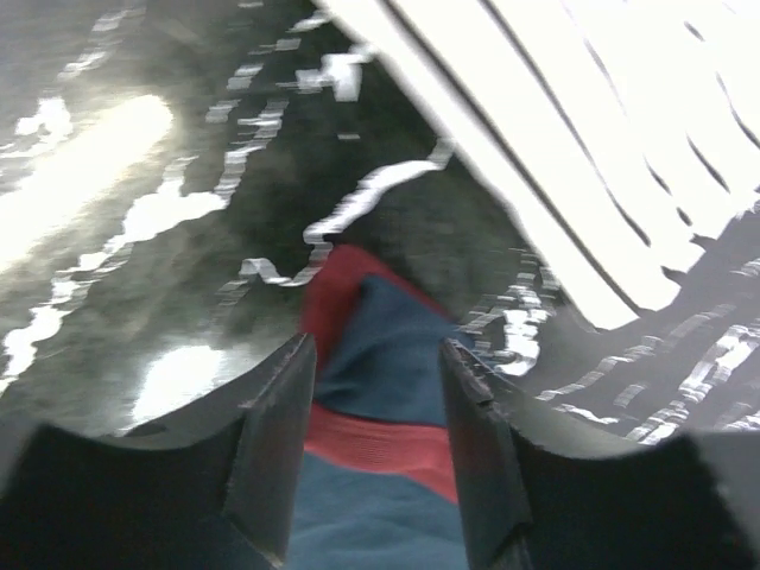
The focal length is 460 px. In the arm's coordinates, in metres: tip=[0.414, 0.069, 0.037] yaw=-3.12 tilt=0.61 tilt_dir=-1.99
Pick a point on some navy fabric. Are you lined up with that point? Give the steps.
Navy fabric: at (381, 374)
Spot straight below the gripper: (359, 324)
Offset right in the picture ≈ 0.009 m
Offset up in the picture ≈ -0.021 m
Picture right, in the arm's axes = (cos(yaw), sin(yaw)) = (cos(-3.12), sin(-3.12)) = (-1.000, -0.022)
Picture up, in the arm's axes = (-sin(yaw), cos(yaw)) = (0.022, -1.000)
Move = offset right × picture right + offset up × picture up = 0.009 × (-1.000, -0.022) + (-0.021) × (0.022, -1.000) = (-0.009, 0.021) m
Target = tip + move = (0.414, 0.069) + (-0.009, 0.021) = (0.405, 0.090) m
Length of the move = √((-0.009)² + 0.021²) = 0.023 m
Lined up (within 0.02 m)? 0.023 ≥ 0.02, so no
